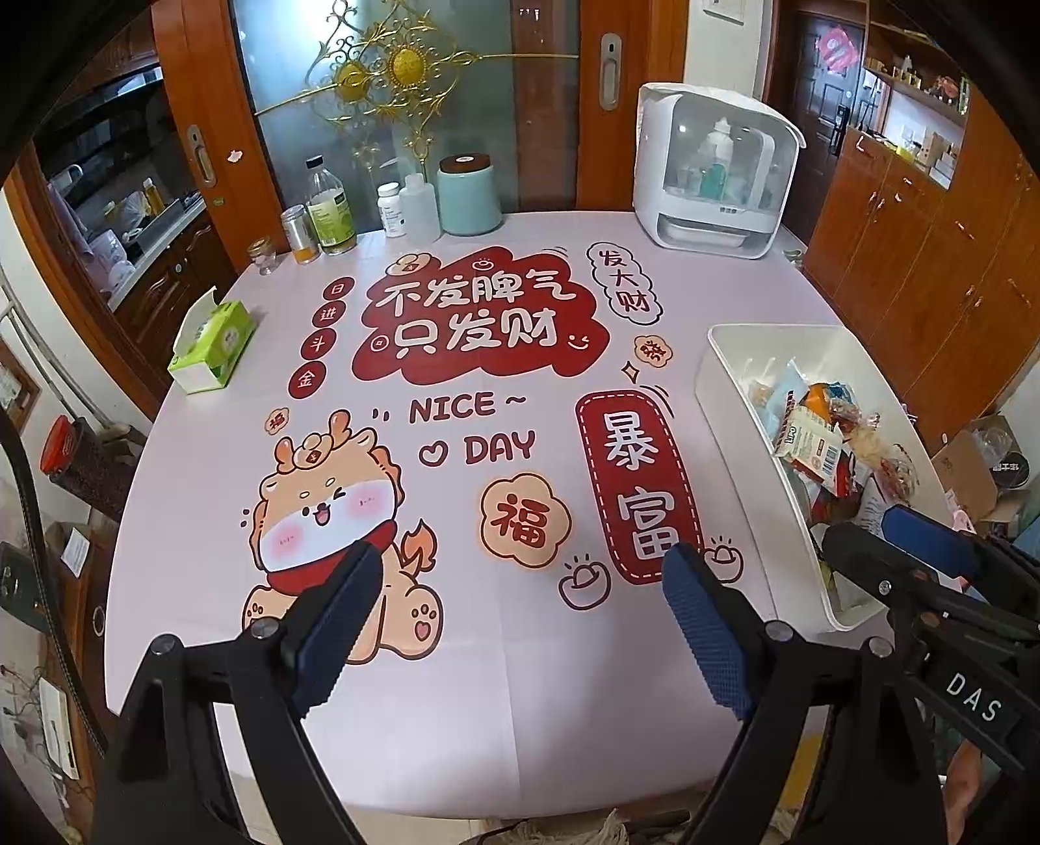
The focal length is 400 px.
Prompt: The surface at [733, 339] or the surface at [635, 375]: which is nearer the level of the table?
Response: It's the surface at [635, 375].

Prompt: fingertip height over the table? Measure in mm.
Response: I'd estimate 203 millimetres.

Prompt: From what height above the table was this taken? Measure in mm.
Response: The camera is at 331 millimetres.

